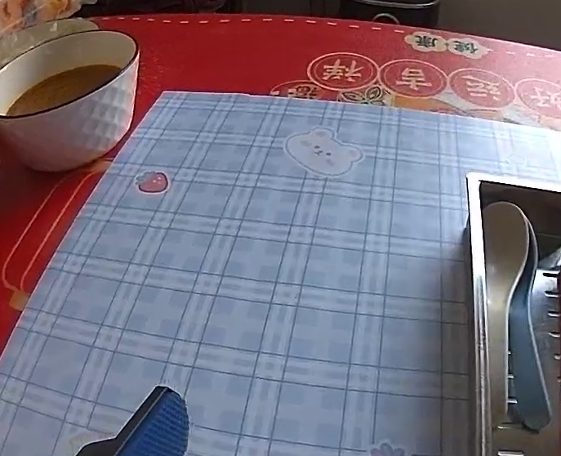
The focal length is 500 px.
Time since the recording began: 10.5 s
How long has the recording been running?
The recording has been running for 10.5 s.

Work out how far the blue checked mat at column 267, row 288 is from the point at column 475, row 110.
276 mm.

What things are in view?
There is a white bowl of brownish liquid, a blue plaid mat, and a metal tray holding spoons on a red table.

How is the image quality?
Slightly soft, but clear enough

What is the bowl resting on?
A red patterned tabletop

